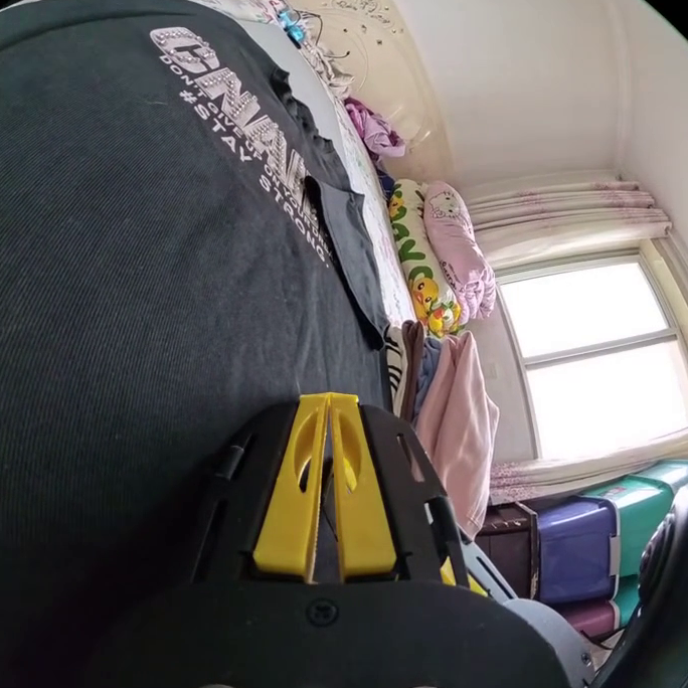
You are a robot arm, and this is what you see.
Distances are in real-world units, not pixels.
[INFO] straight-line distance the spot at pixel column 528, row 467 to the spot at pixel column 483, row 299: 1.0 m
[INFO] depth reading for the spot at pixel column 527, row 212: 2.0 m
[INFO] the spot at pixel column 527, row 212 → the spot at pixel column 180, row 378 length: 2.7 m
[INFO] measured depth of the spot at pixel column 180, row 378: 0.1 m
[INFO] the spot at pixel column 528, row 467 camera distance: 1.3 m
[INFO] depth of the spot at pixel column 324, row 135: 0.6 m
